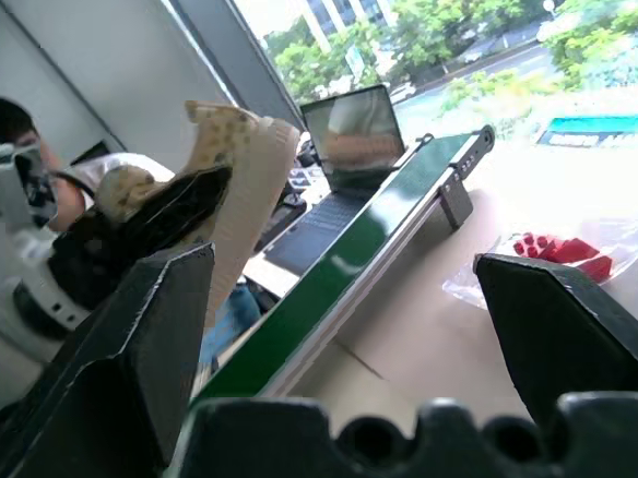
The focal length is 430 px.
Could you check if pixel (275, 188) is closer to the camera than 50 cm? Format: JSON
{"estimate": true}

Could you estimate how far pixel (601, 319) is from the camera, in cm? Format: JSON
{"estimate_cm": 6.5}

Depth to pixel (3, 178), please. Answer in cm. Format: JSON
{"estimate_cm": 21.6}

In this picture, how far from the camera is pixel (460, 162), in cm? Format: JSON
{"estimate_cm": 43.5}

